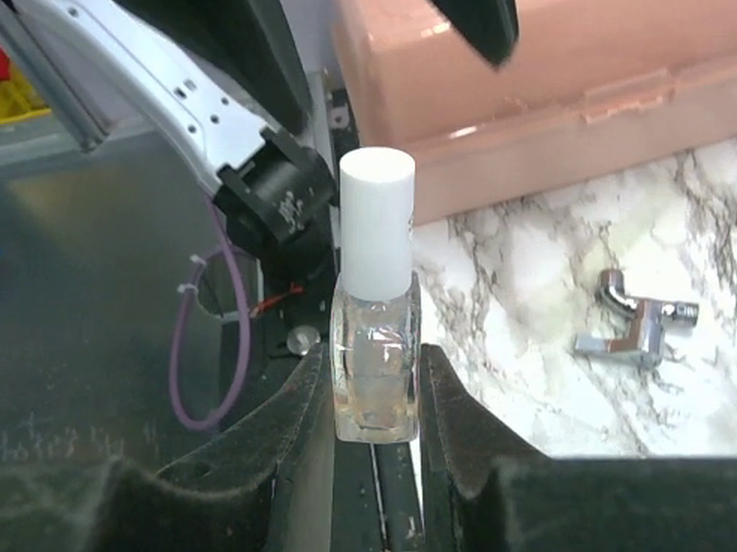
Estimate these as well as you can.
Determine whether point (x=232, y=433) is located at a distance greater than 6 inches from the camera. Reply YES or NO.
NO
how far away is point (x=249, y=84) from the camera in this shot
Roughly 6.2 inches.
how far between point (x=195, y=205) and point (x=589, y=171)
Roughly 16.2 inches in a straight line.
So how far away from us is point (x=280, y=72) in this picture?
5.6 inches.
Guess how far point (x=267, y=273) is from the lens.
I'd say 22.1 inches.
Is point (x=589, y=171) nearer to the point the photo was taken from than point (x=117, y=219)? Reply YES or NO.
YES
what depth is point (x=195, y=205) at
25.7 inches, roughly.
